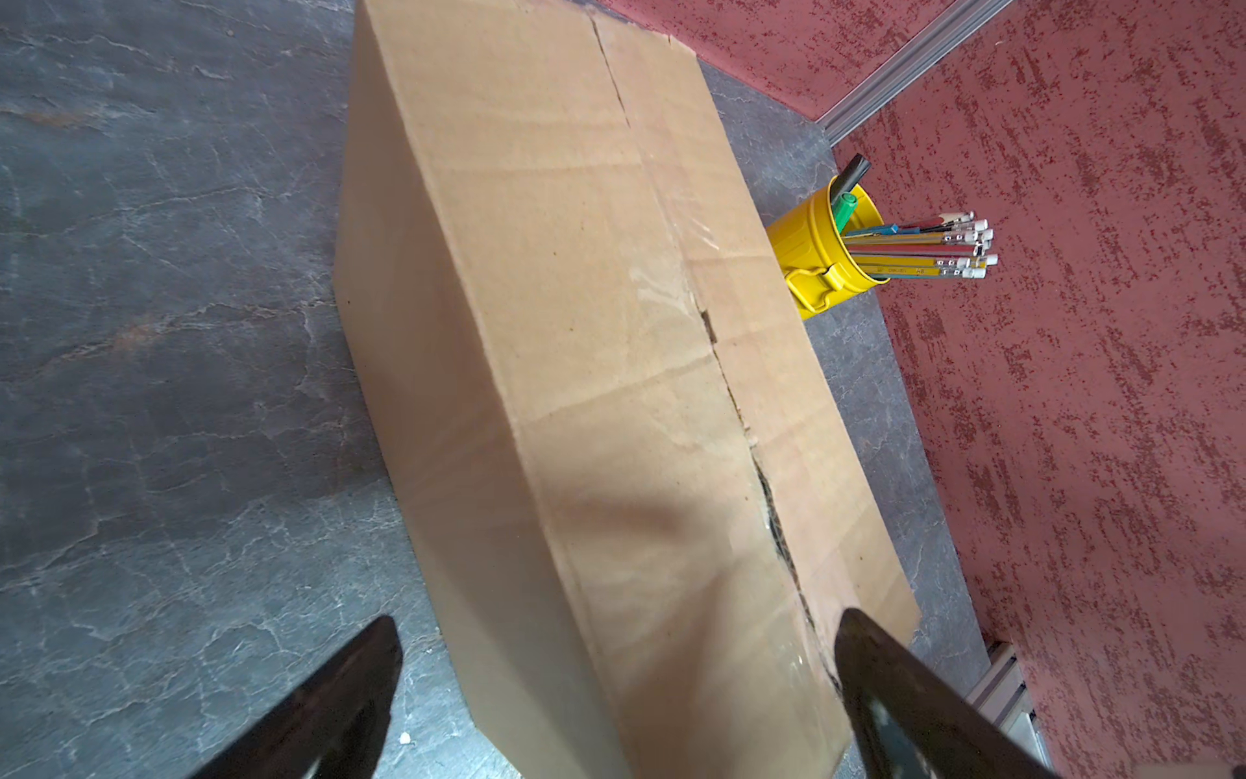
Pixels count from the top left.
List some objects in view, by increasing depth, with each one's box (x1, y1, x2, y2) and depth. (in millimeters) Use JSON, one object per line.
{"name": "brown cardboard box", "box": [335, 0, 918, 779], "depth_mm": 108}
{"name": "green marker", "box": [831, 192, 859, 233], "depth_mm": 337}
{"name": "yellow metal bucket", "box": [767, 184, 886, 319], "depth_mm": 351}
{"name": "black marker", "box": [828, 154, 871, 210], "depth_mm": 352}

